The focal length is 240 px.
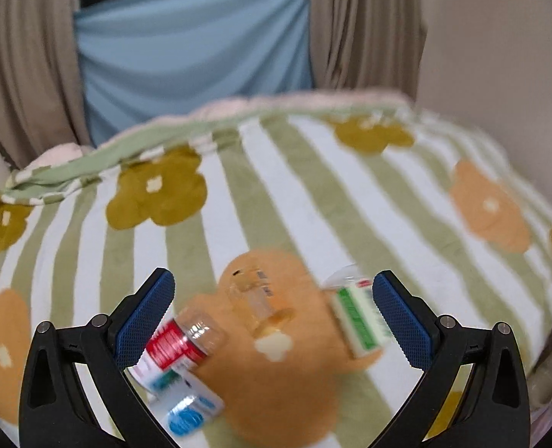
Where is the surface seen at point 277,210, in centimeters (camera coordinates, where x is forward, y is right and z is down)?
(46.2, 0.3, -2.6)

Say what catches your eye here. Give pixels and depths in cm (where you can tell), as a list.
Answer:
- amber tint [262, 307]: 33.7 cm
- red-and-white label [177, 341]: 24.2 cm
- blue-and-white label [191, 413]
- green-and-white label [357, 320]: 24.8 cm

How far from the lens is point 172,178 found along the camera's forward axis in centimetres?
52.3

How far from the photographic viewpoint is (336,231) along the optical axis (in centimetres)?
42.5

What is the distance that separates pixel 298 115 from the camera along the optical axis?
2.222 ft

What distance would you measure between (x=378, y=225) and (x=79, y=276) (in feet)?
2.03

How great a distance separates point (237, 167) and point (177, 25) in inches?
29.72

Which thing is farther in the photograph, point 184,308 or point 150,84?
point 150,84

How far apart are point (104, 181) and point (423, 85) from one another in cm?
148.8

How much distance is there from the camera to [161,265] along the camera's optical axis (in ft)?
1.29

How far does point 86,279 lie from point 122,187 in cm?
26.0

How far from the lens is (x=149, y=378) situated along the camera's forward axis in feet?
0.68

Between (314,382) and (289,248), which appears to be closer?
(314,382)

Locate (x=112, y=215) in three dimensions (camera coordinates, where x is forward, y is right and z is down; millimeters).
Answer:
(459, -384, -13)

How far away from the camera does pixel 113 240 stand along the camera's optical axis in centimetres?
42.2

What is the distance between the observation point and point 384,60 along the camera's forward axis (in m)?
0.91

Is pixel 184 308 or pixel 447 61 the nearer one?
pixel 184 308

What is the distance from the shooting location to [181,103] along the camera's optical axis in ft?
3.00
